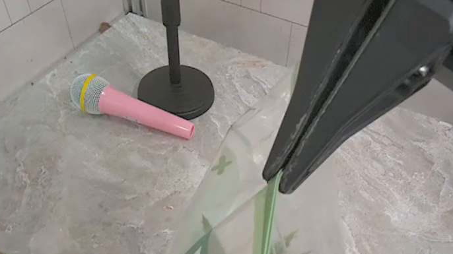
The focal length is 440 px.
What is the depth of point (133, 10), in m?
0.824
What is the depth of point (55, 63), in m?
0.722
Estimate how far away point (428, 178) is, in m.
0.603
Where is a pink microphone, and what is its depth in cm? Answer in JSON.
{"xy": [96, 95], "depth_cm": 59.8}
